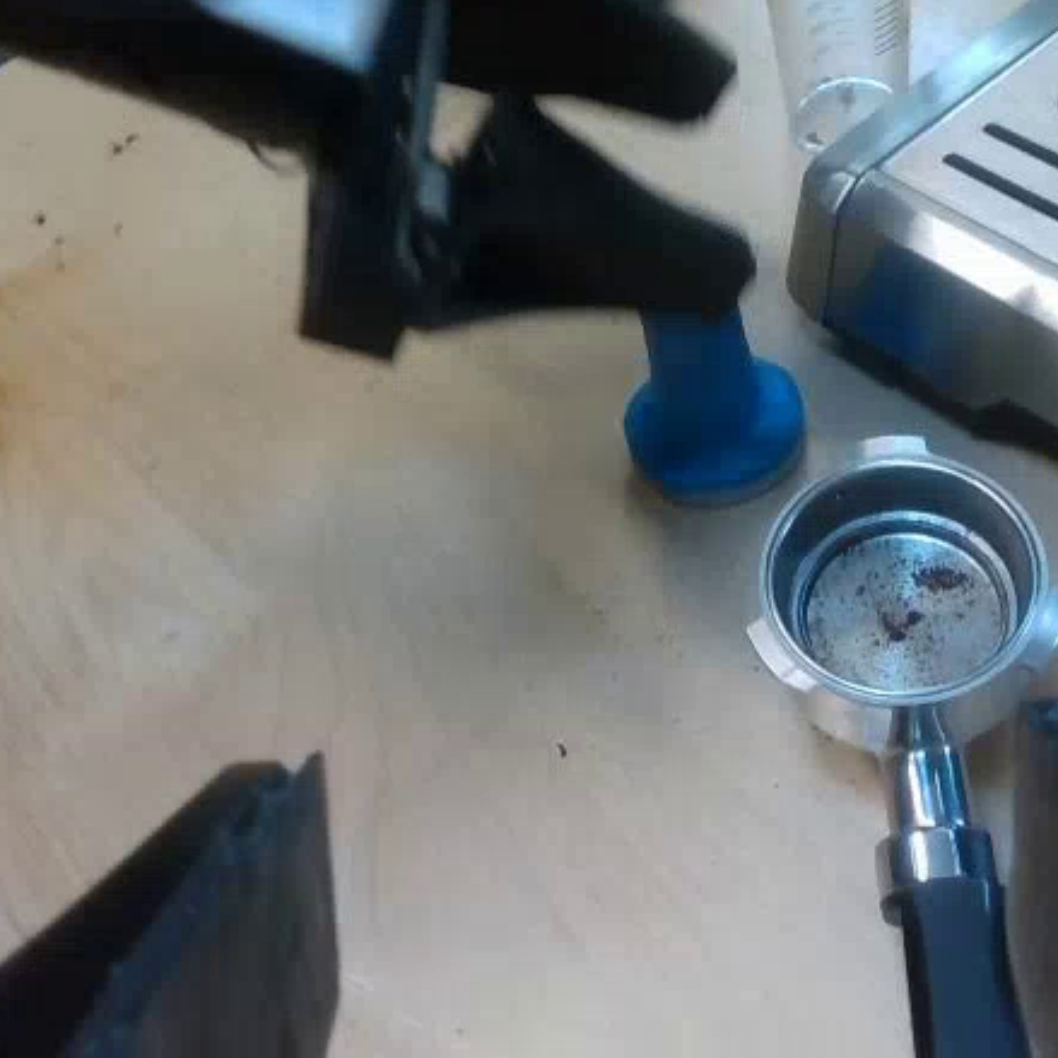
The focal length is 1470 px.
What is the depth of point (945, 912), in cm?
29.1
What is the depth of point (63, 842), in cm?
37.8
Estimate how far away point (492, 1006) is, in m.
0.331
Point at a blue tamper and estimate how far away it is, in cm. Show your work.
Location: (709, 420)
Edge pixels: (625, 414), (800, 398)
Span in the image = sqrt((800 - 625)^2 + (414 - 398)^2) = 176 px
Real span: about 5.0 cm
Depth = focal length * real span / span in the image = 1470 * 5.0 / 176 = 41.8 cm
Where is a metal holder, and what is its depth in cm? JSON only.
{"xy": [907, 601], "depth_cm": 32.5}
